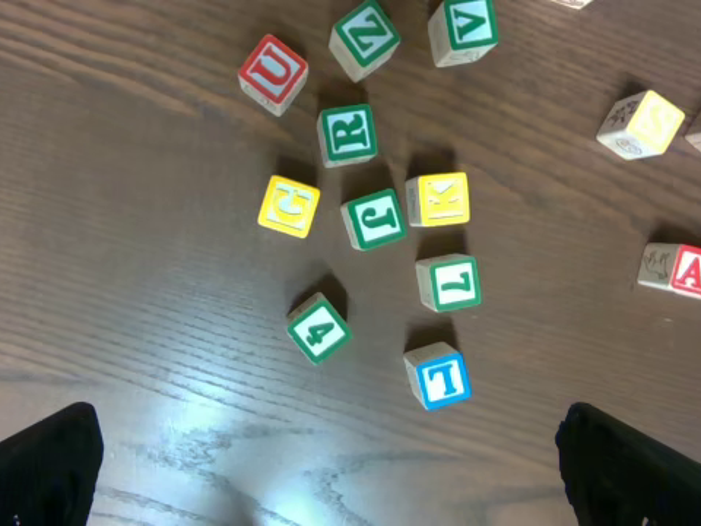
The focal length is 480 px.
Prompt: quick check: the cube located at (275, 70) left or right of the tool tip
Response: Left.

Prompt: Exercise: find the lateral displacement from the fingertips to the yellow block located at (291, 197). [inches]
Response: 0.8 inches left.

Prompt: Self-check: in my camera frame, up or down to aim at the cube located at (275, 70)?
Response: Up.

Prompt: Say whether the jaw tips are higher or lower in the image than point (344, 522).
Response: Higher.

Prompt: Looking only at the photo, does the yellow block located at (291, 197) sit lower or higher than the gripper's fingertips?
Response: Higher.

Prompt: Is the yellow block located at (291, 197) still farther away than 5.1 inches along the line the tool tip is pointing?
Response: Yes.

